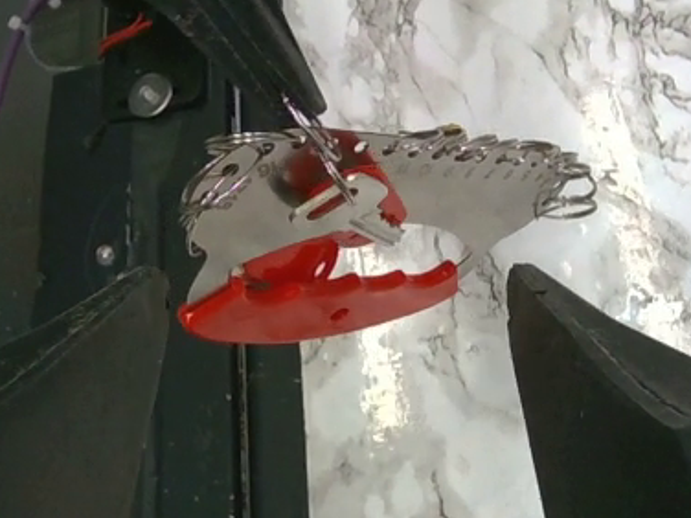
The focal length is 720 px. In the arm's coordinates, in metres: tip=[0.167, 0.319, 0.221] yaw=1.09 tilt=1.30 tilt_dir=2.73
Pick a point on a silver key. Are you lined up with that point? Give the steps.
Silver key: pixel (361, 215)
Going straight down, the gripper lands at: (467, 404)
Gap right in the image ≈ 0.001 m
Gap up in the image ≈ 0.023 m
Image right, in the arm's axes = (cos(yaw), sin(yaw)) = (cos(1.09), sin(1.09)) = (0.462, 0.887)
Image up, in the arm's axes = (-sin(yaw), cos(yaw)) = (-0.887, 0.462)
Move = gap right × image right + gap up × image up = 0.001 × (0.462, 0.887) + 0.023 × (-0.887, 0.462) = (-0.020, 0.012) m
New position = tip + move = (0.167, 0.319) + (-0.020, 0.012) = (0.147, 0.331) m
Distance to move = √((-0.020)² + 0.012²) = 0.023 m
Lined up (within 0.02 m)? 0.023 ≥ 0.02, so no
